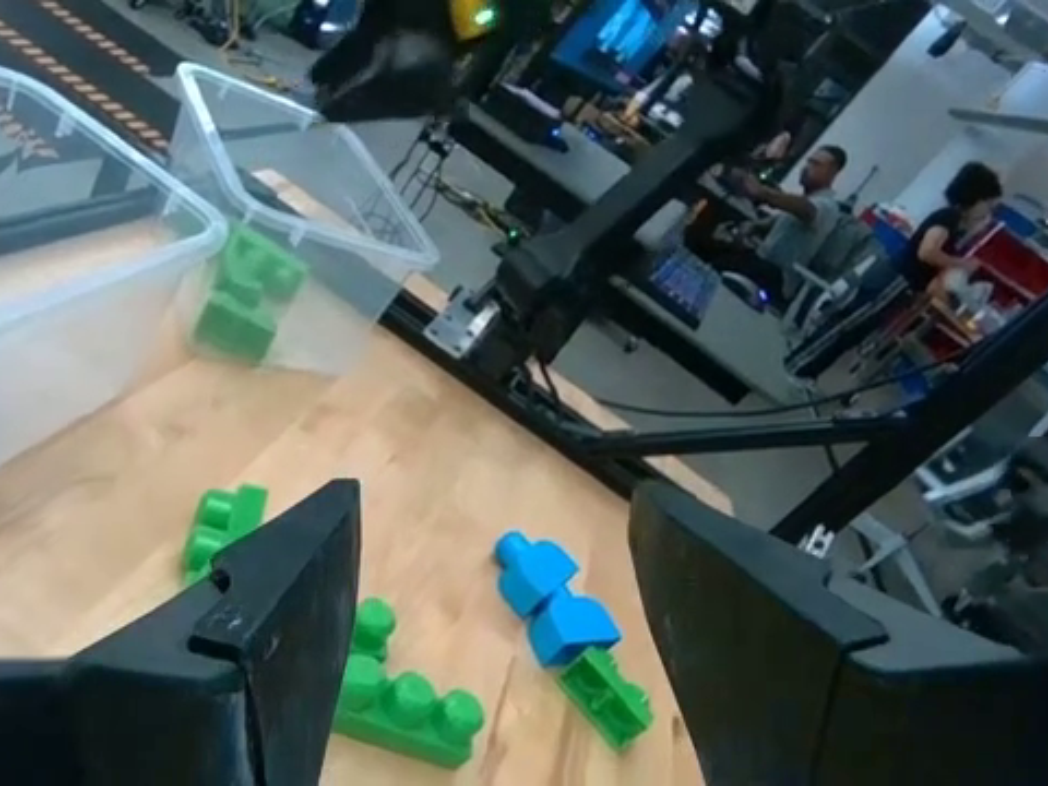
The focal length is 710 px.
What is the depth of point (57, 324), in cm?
34.7
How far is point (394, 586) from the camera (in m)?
0.510
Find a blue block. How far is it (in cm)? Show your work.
Location: (540, 568)
Edges: (498, 540), (551, 592)
Apparent size = √((551 - 498)² + (592 - 540)²) = 74 px
True size ≈ 6.0 cm
Distance = focal length · true size / apparent size = 710 · 6.0 / 74 = 57.6 cm
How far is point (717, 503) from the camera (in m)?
0.893
